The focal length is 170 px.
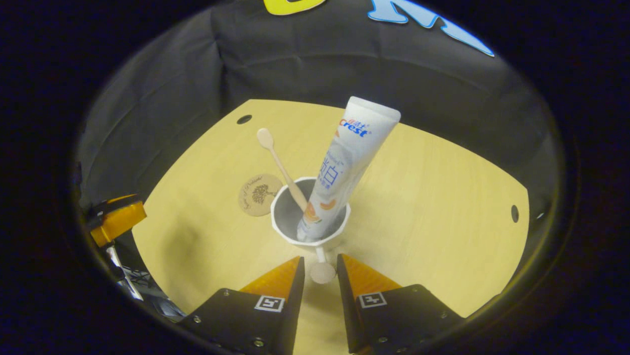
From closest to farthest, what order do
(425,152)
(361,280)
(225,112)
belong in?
(361,280) < (425,152) < (225,112)

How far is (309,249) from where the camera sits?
5.99 inches

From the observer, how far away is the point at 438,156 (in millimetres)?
295

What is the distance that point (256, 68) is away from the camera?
1.890ft

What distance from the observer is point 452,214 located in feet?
0.675

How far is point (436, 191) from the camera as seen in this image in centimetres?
24.3

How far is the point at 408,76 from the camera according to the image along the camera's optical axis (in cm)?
32.1

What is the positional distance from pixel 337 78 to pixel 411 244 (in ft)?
1.920

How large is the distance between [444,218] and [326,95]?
23.33 inches

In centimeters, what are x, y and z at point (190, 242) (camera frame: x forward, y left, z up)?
(24.0, 27.0, -15.5)

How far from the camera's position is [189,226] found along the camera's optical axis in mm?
264

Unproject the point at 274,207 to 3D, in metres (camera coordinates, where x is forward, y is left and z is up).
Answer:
(0.159, 0.042, -0.035)

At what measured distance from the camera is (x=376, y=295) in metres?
0.060

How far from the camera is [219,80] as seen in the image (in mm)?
673

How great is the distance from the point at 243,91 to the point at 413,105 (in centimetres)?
87.6

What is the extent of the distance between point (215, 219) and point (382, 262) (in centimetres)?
31.1

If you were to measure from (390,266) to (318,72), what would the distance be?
66.8 centimetres

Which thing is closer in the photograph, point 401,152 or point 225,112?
point 401,152

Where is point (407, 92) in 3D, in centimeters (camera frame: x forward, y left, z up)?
(36.7, -27.8, 29.6)

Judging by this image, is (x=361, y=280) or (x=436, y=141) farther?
(x=436, y=141)

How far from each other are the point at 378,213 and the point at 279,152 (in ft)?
0.830

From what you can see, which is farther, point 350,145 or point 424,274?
point 424,274

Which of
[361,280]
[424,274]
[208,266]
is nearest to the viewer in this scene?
[361,280]
